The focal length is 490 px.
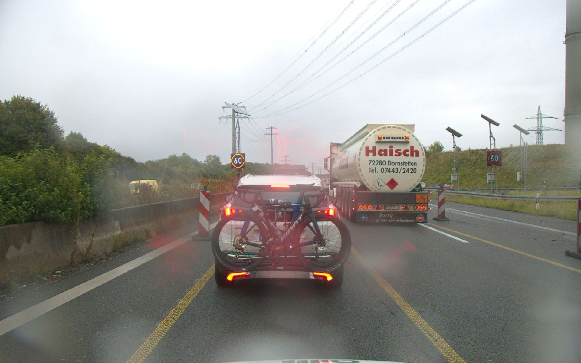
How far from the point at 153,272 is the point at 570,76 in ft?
275

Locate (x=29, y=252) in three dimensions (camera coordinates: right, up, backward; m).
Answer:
(-3.97, -1.06, -7.29)

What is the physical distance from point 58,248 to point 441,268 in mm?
6565

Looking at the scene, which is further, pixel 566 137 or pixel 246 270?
pixel 566 137

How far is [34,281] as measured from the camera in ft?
23.1

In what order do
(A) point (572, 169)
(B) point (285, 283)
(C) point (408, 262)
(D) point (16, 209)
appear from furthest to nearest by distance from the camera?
(A) point (572, 169) > (C) point (408, 262) > (D) point (16, 209) > (B) point (285, 283)

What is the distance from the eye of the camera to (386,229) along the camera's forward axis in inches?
616

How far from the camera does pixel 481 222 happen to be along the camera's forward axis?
18175mm

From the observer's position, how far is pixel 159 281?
7.32m

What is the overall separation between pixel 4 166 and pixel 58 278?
2.75 m

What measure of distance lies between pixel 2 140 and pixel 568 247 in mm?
11650

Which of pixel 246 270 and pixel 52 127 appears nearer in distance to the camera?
pixel 246 270

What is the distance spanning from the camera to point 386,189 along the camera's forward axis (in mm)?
16220

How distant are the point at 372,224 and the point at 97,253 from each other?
9.84 meters

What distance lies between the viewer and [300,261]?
567 centimetres

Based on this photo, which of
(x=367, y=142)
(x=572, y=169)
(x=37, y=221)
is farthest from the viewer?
(x=572, y=169)

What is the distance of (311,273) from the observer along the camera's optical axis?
5655 millimetres

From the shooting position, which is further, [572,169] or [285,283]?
[572,169]

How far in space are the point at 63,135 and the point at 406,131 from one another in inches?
2559

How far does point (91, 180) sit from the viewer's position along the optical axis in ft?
31.4

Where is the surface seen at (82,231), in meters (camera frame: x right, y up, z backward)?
(-3.96, -0.94, -9.09)

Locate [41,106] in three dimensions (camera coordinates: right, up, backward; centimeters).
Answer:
(-3418, 932, -6576)

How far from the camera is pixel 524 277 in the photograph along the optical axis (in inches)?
306
